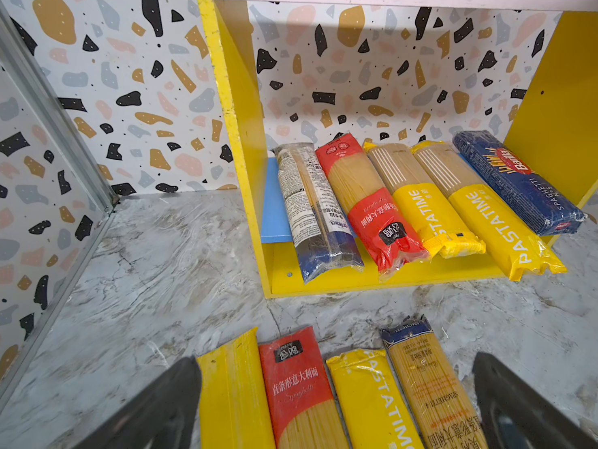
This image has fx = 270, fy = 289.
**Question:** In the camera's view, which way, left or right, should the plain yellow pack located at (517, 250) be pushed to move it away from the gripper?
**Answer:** right

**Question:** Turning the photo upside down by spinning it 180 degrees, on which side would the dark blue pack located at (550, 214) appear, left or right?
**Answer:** left

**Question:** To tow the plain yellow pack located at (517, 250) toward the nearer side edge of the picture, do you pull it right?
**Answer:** yes

